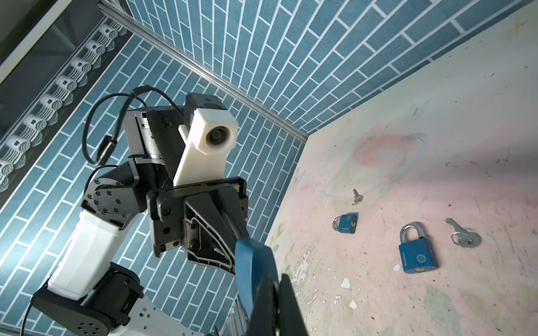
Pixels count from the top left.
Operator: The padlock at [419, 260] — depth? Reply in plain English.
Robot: 24.2 cm, roughly.
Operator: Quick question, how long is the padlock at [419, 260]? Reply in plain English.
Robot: It's about 6.5 cm long.
